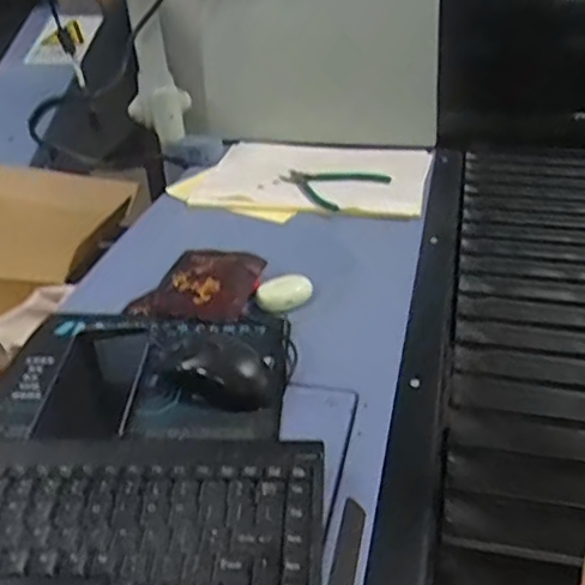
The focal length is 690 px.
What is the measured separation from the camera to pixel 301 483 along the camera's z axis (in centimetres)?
46.1

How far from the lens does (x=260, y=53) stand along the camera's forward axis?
50.99 inches

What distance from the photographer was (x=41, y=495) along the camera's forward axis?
464mm

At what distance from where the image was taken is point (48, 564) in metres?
0.423

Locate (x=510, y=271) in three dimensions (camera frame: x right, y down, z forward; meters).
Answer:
(0.235, -0.023, 0.748)

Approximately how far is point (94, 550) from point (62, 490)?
0.181 feet

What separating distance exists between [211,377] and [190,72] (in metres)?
0.675

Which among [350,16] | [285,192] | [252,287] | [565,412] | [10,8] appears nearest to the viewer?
[565,412]

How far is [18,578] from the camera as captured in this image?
0.417 metres

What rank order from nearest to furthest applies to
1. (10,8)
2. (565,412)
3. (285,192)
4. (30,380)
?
(565,412) < (30,380) < (285,192) < (10,8)

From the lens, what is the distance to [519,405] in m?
0.564

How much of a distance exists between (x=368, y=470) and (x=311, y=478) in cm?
5.4

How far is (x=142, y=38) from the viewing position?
1.002 metres

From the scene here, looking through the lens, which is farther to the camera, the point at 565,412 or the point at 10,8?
the point at 10,8

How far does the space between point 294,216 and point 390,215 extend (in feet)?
0.403

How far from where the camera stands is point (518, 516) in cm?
47.2

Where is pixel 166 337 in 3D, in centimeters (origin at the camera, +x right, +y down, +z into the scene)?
(-11.9, 4.2, 65.0)

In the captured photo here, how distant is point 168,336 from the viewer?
0.654 m

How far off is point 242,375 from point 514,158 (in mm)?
623

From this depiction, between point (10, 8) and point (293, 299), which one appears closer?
point (293, 299)

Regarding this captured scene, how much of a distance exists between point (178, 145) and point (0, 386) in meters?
0.524

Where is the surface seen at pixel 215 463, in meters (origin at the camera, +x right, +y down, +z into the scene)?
(-0.054, 0.119, 0.482)
